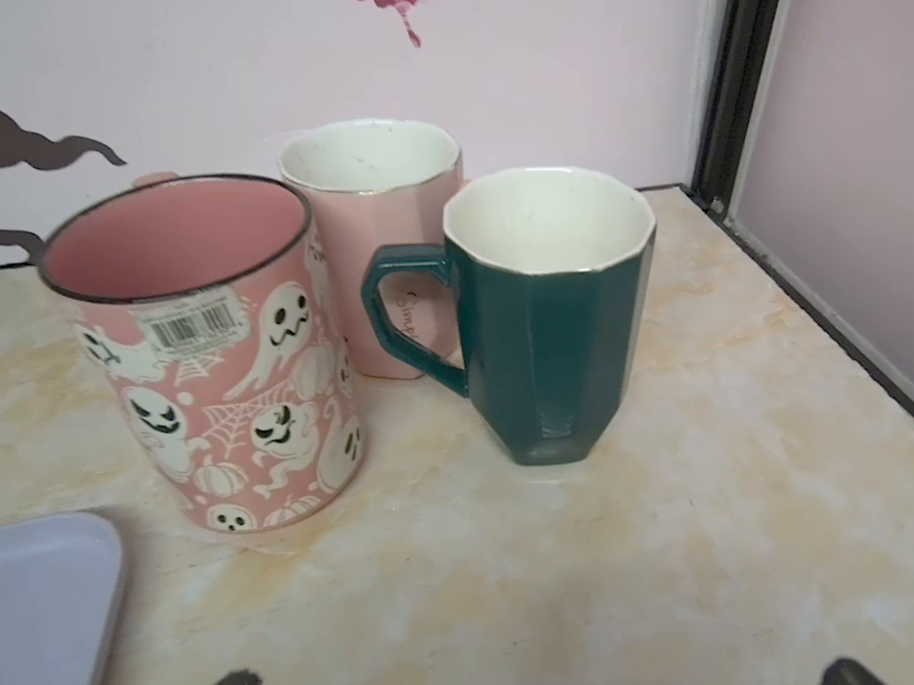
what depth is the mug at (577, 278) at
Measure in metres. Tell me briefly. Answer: Seen from the camera, the mug at (577, 278) lies at a depth of 0.210 m.
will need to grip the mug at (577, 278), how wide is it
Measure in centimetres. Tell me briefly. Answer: From the image, the width of the mug at (577, 278) is estimated at 10.1 cm.
